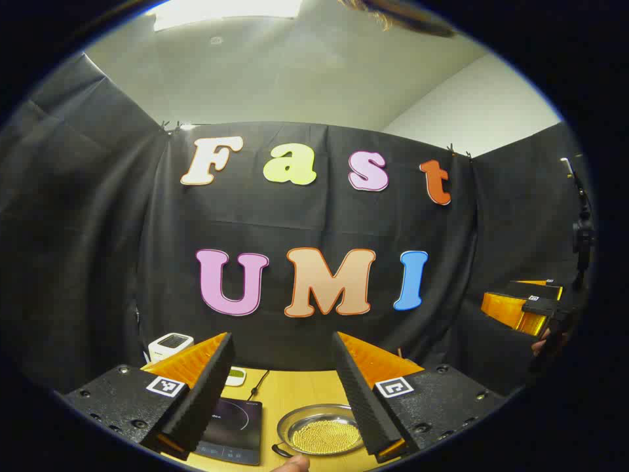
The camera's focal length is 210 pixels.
Q1. How much distance separates the camera from point column 362, row 106?
A1. 1.776 metres

Q2. camera to point column 373, row 354 longer than camera to point column 416, row 110?
A2. No

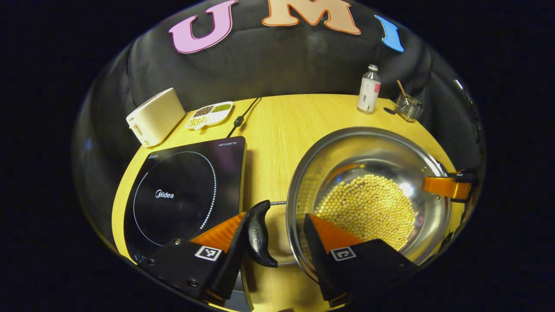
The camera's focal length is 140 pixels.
Q3. How much distance separates the camera from the black induction cooktop @ column 182, row 190?
A3. 0.158 metres

Q4. camera to point column 194, row 167 longer than camera to point column 345, row 76?
A4. No

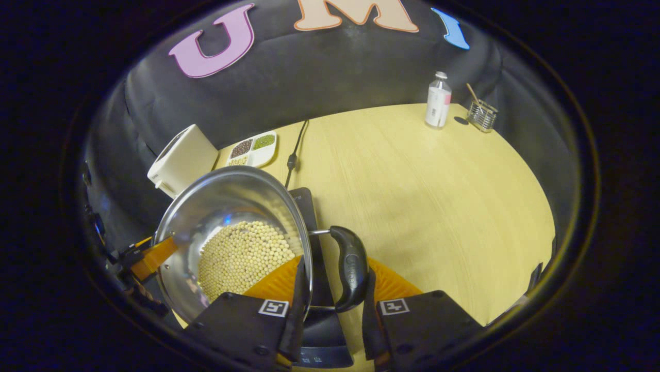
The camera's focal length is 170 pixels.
Q5. How much distance separates the camera from the table @ column 423, row 196?
A5. 0.271 metres

Q6. camera to point column 347, row 179 longer than camera to the induction cooktop @ column 314, row 243?
A6. Yes

